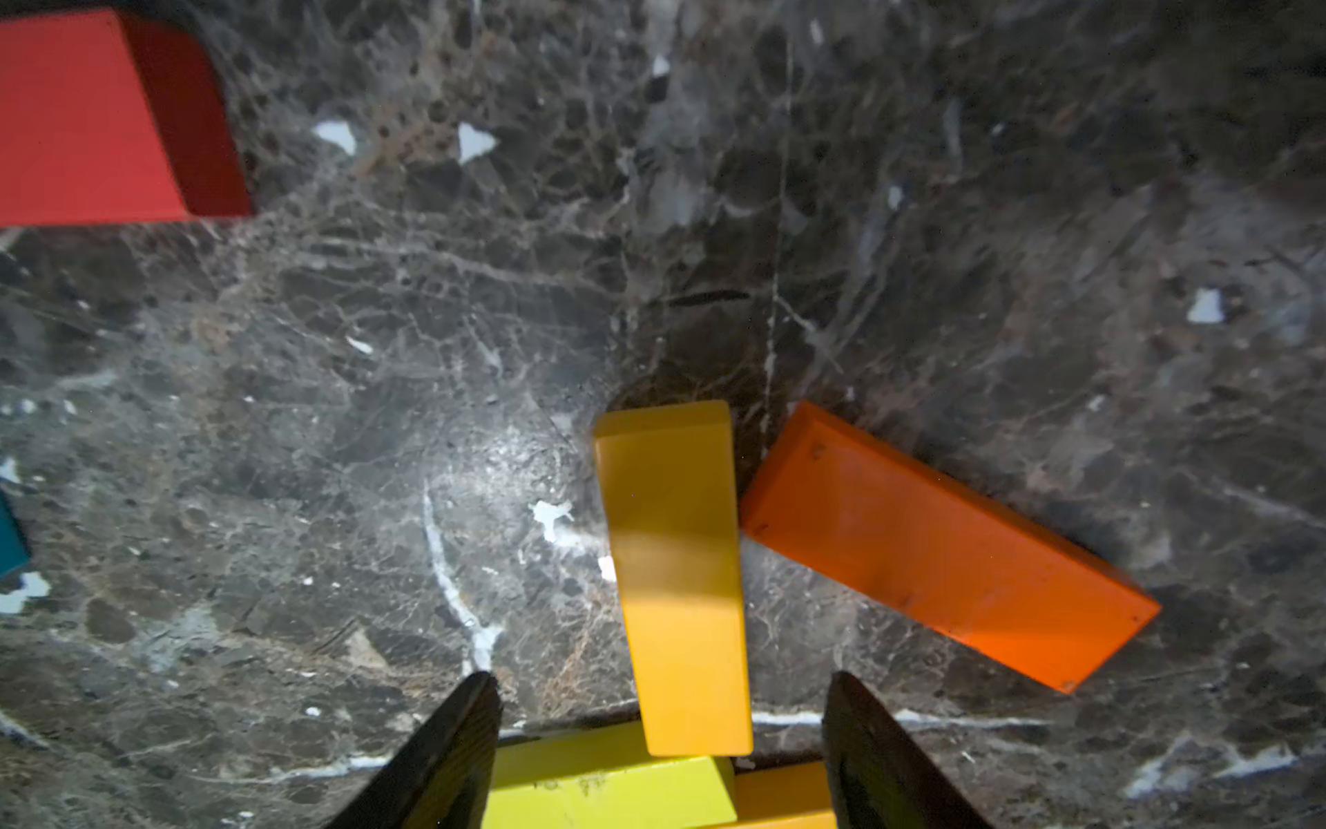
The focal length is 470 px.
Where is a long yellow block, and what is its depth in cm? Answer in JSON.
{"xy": [660, 450], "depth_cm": 9.5}
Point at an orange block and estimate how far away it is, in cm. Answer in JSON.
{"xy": [844, 505], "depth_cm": 9.9}
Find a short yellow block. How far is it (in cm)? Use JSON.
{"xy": [780, 796], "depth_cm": 14.1}
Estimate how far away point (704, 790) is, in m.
0.133
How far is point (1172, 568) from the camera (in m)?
0.114
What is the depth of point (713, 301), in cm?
10.0
